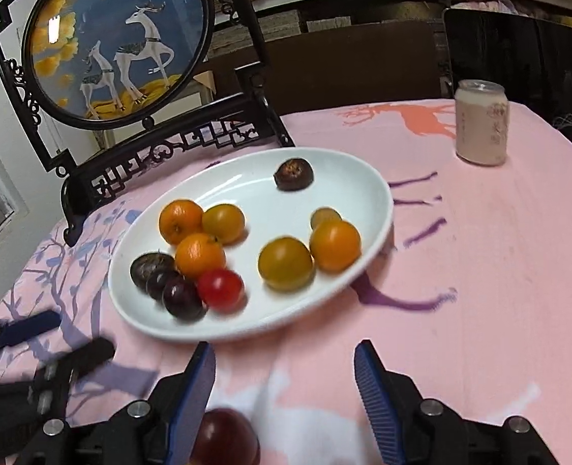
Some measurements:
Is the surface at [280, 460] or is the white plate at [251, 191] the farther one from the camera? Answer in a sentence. In this photo, of the surface at [280, 460] and the white plate at [251, 191], the more distant one is the white plate at [251, 191].
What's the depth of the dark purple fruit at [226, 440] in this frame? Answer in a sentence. From the viewpoint of this photo, the dark purple fruit at [226, 440] is 12.0 cm away.
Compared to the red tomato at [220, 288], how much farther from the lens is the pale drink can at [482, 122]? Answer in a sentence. Seen from the camera, the pale drink can at [482, 122] lies further off than the red tomato at [220, 288] by about 6.7 cm.
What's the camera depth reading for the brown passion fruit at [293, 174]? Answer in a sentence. Along the camera's viewing axis, the brown passion fruit at [293, 174] is 32.2 cm out.
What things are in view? Bowl, small round fruits, can, decorative disc on stand, tablecloth, gripper
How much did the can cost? I can't tell the can's price from a photo.
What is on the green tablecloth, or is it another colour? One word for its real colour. Pink
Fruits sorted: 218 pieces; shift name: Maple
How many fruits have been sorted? 218 pieces
